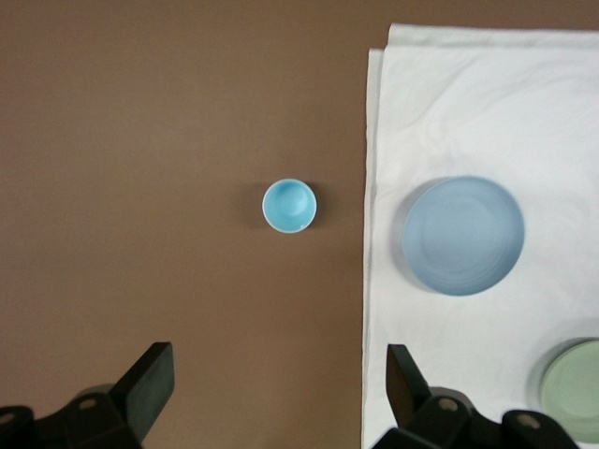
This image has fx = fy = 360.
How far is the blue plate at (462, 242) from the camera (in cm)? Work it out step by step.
True size ~ 19.8 cm
Edge pixels: (408, 263), (518, 208)
Apparent size = sqrt((518 - 408)**2 + (263 - 208)**2) = 123 px
Distance from the camera = focal length * true size / apparent size = 360 * 19.8 / 123 = 58.0 cm
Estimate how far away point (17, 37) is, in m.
0.554
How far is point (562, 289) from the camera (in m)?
0.616
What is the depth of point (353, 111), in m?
0.569
